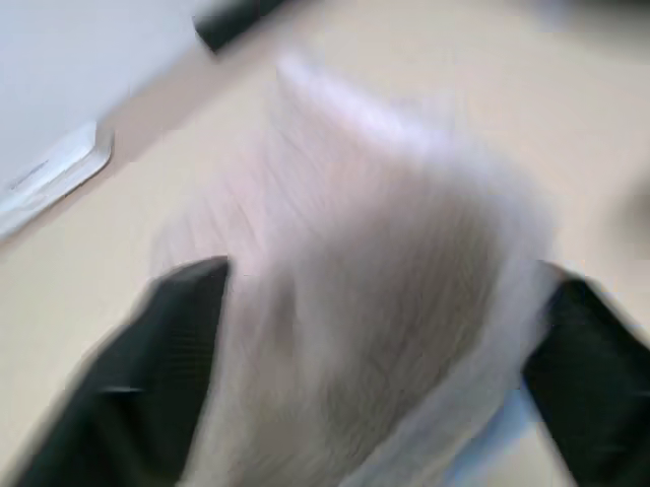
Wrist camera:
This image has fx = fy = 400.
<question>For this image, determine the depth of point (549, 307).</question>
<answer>7.5 cm from the camera.</answer>
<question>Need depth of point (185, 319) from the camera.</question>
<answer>Looks like 7.3 cm.</answer>
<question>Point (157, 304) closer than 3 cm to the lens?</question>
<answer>no</answer>
